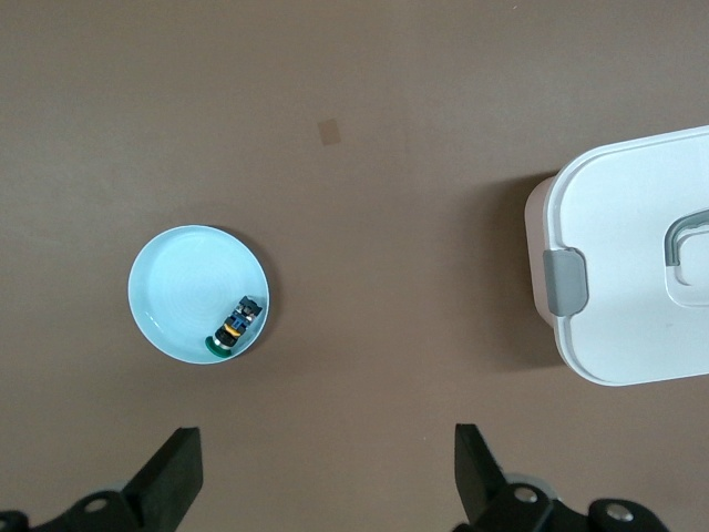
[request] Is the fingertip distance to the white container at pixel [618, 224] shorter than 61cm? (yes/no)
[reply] yes
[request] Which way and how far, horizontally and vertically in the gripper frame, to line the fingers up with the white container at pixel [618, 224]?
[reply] right 25.0cm and up 8.5cm
